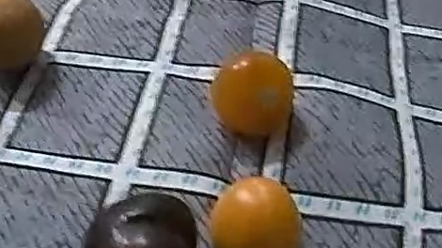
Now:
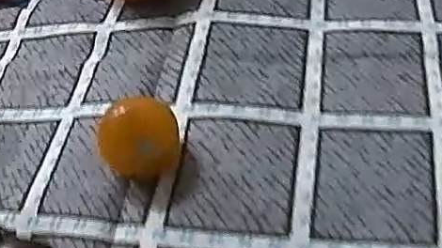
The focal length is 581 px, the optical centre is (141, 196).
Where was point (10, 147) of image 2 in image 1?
[91, 92]
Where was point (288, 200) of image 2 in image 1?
[400, 171]
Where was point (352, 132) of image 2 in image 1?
[440, 125]
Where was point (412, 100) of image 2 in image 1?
out of view
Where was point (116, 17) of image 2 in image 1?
out of view
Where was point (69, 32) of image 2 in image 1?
out of view
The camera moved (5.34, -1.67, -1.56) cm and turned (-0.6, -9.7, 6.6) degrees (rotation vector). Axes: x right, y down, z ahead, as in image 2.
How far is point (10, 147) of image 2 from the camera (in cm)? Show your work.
In image 1: (91, 92)
Lens distortion: small
Corrected for the turn = (91, 92) rotated by (0.6, 9.7, -6.6) degrees = (177, 87)
Disparity in x = 177 - 10 = 167 px
Pixels from centre = 177 - 141 = 36 px
Depth = (focal length * move right - pixels from centre * move ahead) / disparity = (581 * 5.34 - 36 * (-1.56)) / 167 = (3102.54 - (-56.16)) / 167 = 3158.7 / 167 = 18.9 cm
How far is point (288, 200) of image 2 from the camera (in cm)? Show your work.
In image 1: (400, 171)
Lens distortion: too large to triangulate
Estimated depth ≈ 15.1 cm
